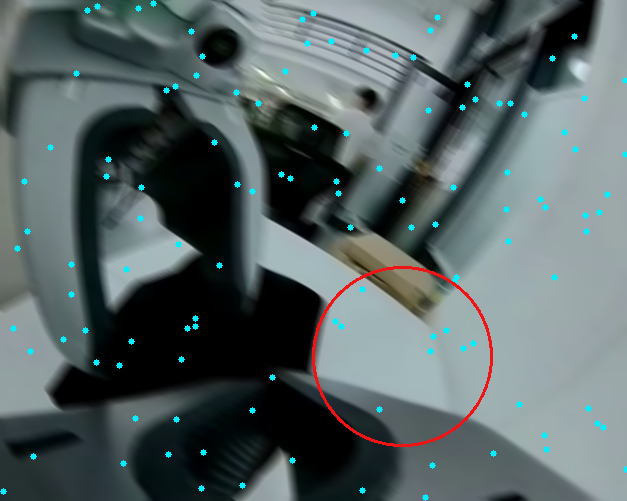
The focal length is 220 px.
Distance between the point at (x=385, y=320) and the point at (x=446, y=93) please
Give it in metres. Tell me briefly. Roughly 3.51 m in a straight line.
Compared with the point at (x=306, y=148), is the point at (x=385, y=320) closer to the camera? yep
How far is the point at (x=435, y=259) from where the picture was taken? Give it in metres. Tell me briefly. About 1.42 m from the camera.
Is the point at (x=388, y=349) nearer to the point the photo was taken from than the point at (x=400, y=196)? yep
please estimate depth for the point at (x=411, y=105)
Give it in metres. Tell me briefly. The point at (x=411, y=105) sits about 2.67 m away.
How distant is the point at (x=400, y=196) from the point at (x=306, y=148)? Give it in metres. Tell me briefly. Roughly 2.50 m in a straight line.
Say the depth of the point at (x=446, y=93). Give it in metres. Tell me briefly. That's 2.50 m.
